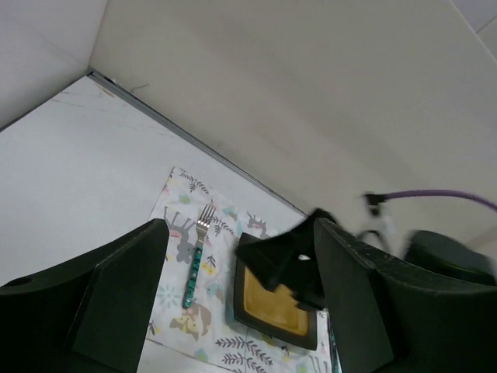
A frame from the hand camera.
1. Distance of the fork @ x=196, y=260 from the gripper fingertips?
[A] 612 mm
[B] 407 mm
[B] 407 mm
